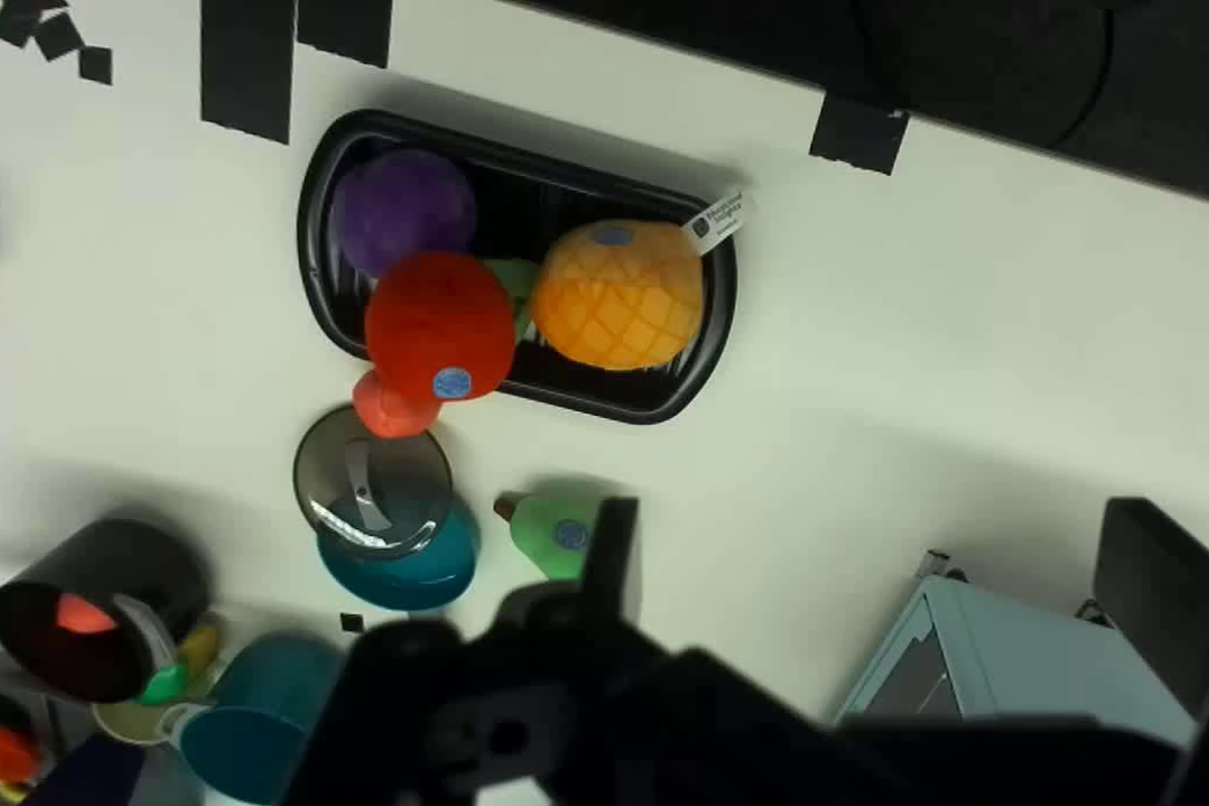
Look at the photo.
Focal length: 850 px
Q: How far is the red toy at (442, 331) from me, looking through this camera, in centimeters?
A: 42.5 centimeters
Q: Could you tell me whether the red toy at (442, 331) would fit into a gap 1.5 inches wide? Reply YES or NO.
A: NO
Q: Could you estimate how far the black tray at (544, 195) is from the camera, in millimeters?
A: 500 millimeters
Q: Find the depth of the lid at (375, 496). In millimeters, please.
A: 569 millimeters
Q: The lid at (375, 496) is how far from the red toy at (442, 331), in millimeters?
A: 194 millimeters
